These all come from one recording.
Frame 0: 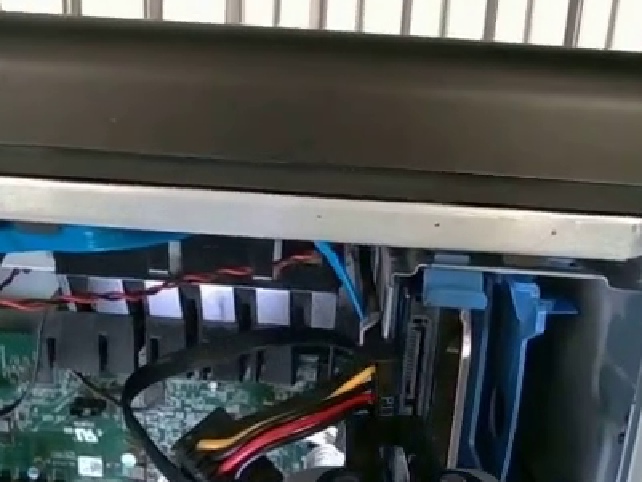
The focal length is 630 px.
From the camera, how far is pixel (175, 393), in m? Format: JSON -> {"estimate_m": 0.335}
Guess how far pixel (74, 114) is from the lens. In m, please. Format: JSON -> {"estimate_m": 0.149}
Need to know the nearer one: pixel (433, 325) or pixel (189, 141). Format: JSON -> {"estimate": "pixel (189, 141)"}
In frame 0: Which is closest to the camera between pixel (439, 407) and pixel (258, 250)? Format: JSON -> {"estimate": "pixel (439, 407)"}
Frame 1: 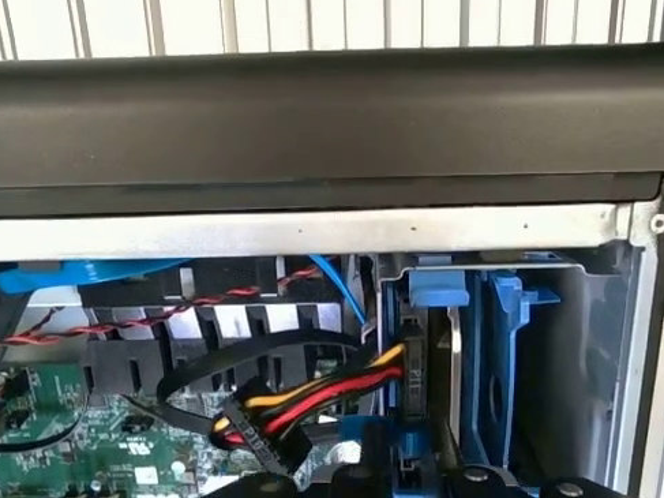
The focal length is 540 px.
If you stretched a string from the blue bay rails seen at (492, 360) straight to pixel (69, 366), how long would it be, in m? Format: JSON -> {"estimate_m": 0.249}
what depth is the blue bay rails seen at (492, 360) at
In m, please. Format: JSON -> {"estimate_m": 0.196}
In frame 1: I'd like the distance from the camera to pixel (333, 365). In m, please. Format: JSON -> {"estimate_m": 0.231}
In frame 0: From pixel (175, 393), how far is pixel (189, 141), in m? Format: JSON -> {"estimate_m": 0.219}
